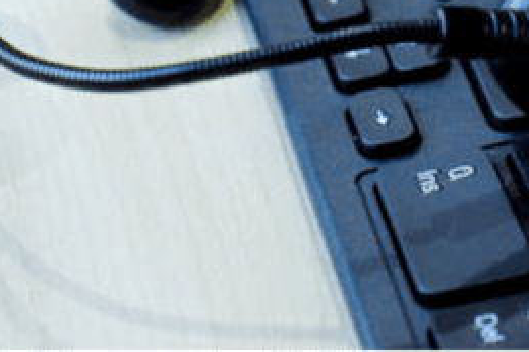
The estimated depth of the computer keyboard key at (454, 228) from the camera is 13 inches.
